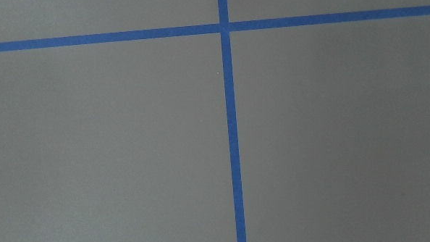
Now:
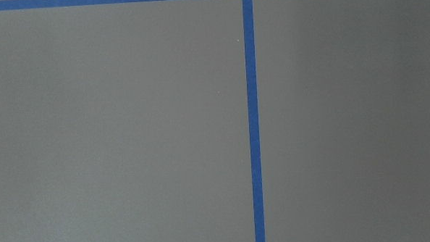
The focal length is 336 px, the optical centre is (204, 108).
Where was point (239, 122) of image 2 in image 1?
[221, 148]
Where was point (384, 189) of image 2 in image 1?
[358, 208]
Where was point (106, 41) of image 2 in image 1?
[98, 76]
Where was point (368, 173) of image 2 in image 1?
[343, 193]
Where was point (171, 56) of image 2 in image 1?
[157, 89]
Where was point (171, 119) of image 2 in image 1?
[159, 146]
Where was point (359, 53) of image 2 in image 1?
[330, 81]
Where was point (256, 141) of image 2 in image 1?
[237, 165]
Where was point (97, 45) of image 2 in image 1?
[90, 80]
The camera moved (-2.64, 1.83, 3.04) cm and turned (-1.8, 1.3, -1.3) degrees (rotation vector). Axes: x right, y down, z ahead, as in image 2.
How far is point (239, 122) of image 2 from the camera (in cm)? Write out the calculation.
Match in image 1: (221, 148)
Lens distortion: small
With the camera's turn undone = (221, 148) rotated by (1.8, -1.3, 1.3) degrees = (213, 138)
Parallax in x = 213 − 239 = -26 px
Pixels from centre = 213 − 204 = 9 px
Depth = (focal length × move right − pixels from centre × move ahead) ÷ parallax = (336 × (-2.64) − 9 × 3.04) ÷ (-26) = (-887.04 − 27.36) ÷ (-26) = -914.4 ÷ (-26) = 35.2 cm
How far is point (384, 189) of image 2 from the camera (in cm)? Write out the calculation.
Match in image 1: (358, 208)
Lens distortion: small
With the camera's turn undone = (358, 208) rotated by (1.8, -1.3, 1.3) degrees = (345, 199)
Parallax in x = 345 − 384 = -39 px
Pixels from centre = 345 − 204 = 141 px
Depth = (focal length × move right − pixels from centre × move ahead) ÷ parallax = (336 × (-2.64) − 141 × 3.04) ÷ (-39) = (-887.04 − 428.64) ÷ (-39) = -1315.68 ÷ (-39) = 33.7 cm
